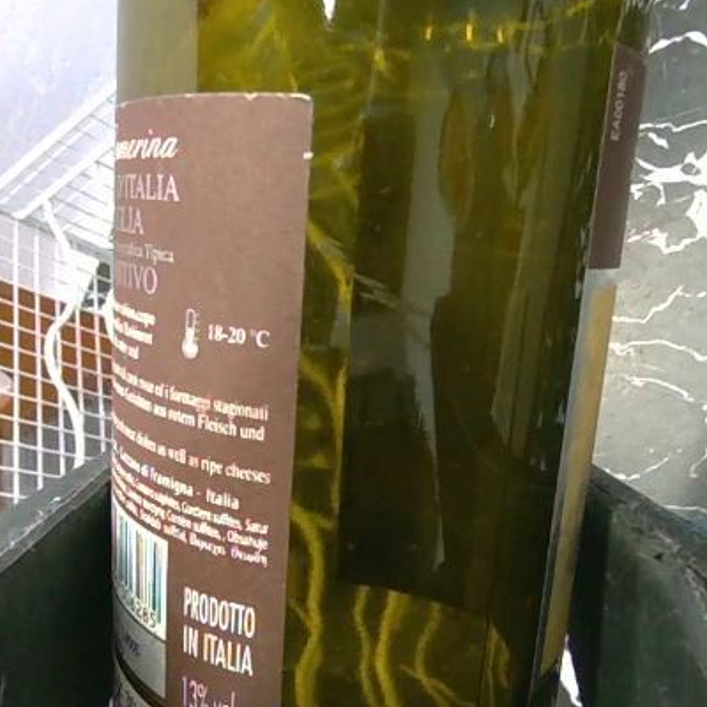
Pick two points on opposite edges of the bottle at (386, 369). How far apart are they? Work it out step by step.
True size: about 6.1 cm
Endpoints: (114, 369), (596, 369)
Apparent size = 596 - 114 = 482 px
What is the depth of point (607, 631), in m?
0.12
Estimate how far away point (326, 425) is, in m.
0.09
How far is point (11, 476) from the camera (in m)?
0.38
